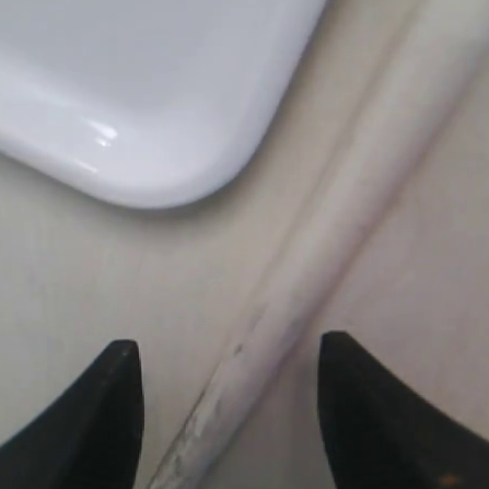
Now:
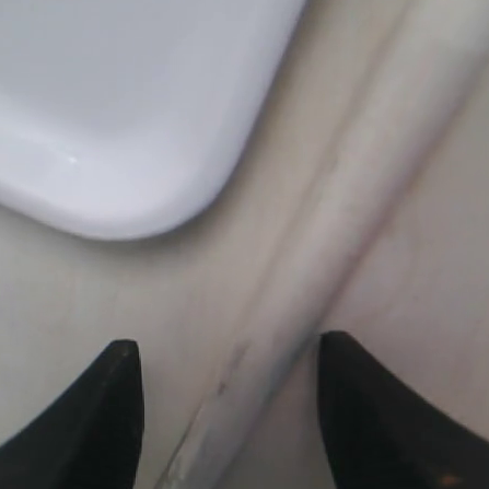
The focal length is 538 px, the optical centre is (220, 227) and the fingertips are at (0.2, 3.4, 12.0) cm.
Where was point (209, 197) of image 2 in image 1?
[233, 171]
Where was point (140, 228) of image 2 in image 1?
[167, 198]
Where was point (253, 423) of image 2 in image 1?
[265, 384]
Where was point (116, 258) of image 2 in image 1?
[143, 225]
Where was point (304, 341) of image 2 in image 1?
[317, 306]
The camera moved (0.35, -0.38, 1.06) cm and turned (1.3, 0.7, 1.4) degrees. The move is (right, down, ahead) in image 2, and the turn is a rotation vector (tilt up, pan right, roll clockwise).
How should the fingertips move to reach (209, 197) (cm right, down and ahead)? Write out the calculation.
Same point in image 1: (233, 171)
Lens distortion: small
With the camera's turn undone = (233, 171) rotated by (-1.3, -0.7, -1.4) degrees = (225, 183)
Parallax in x = 225 - 209 = 16 px
Pixels from centre = 225 - 220 = 5 px
Depth = (focal length × move right - pixels from centre × move ahead) / parallax = (538 × 0.35 - 5 × 1.06) / 16 = (188.3 - 5.3) / 16 = 183 / 16 = 11.4 cm
Right of the camera = (x - centre x) × depth / focal length = (209 - 220) × 11.4 / 538 = -0.2 cm
Down from the camera = (y - centre y) × depth / focal length = (197 - 227) × 11.4 / 538 = -0.6 cm
From the fingertips = (right, down, depth) - fingertips = (-0.2, -0.6, 11.4) - (0.2, 3.4, 12.0) = (-0.4, -4.0, -0.6) cm
Between the fingers? no
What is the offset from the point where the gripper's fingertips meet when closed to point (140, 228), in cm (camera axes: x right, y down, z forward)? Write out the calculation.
Same point in image 1: (167, 198)
Lens distortion: small
With the camera's turn undone = (167, 198) rotated by (-1.3, -0.7, -1.4) degrees = (160, 212)
Parallax in x = 160 - 140 = 20 px
Pixels from centre = 160 - 220 = -60 px
Depth = (focal length × move right - pixels from centre × move ahead) / parallax = (538 × 0.35 - (-60) × 1.06) / 20 = (188.3 - (-63.6)) / 20 = 251.9 / 20 = 12.6 cm
Right of the camera = (x - centre x) × depth / focal length = (140 - 220) × 12.6 / 538 = -1.9 cm
Down from the camera = (y - centre y) × depth / focal length = (228 - 227) × 12.6 / 538 = 0.0 cm
From the fingertips = (right, down, depth) - fingertips = (-1.9, 0.0, 12.6) - (0.2, 3.4, 12.0) = (-2.1, -3.4, 0.6) cm
Between the fingers? no
